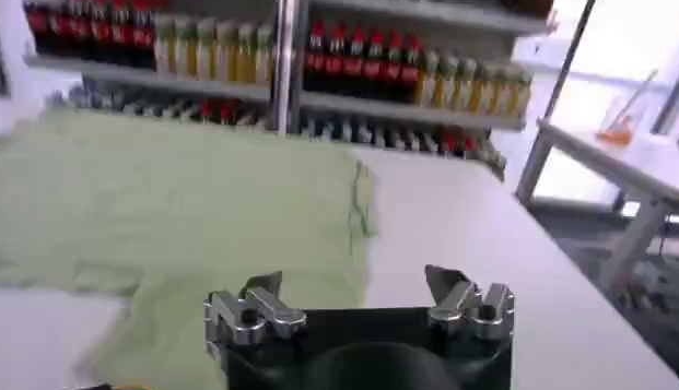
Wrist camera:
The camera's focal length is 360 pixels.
Input: Report the depth value at the surface at (635, 354). Answer in centimetres. Format: JSON
Output: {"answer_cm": 33.1}
Input: Report the depth value at the surface at (23, 375). Answer in centimetres. Format: JSON
Output: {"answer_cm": 24.1}
Input: Report the depth value at the surface at (20, 364). Answer in centimetres. Format: JSON
Output: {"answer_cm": 24.7}
Input: Report the depth value at the surface at (652, 115). Answer in centimetres. Format: JSON
Output: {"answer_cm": 205.1}
Input: Report the depth value at the surface at (177, 299). Answer in centimetres. Format: JSON
Output: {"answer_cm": 31.0}
Input: Report the depth value at the surface at (589, 260). Answer in centimetres. Format: JSON
Output: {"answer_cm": 180.8}
Input: How far is the surface at (14, 309) from where the picture was taken? Answer in centimetres. Format: JSON
Output: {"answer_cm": 28.2}
Input: What's the straight distance from the surface at (652, 115) over to the surface at (20, 364)? Answer in centimetres. Format: JSON
Output: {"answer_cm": 278.1}
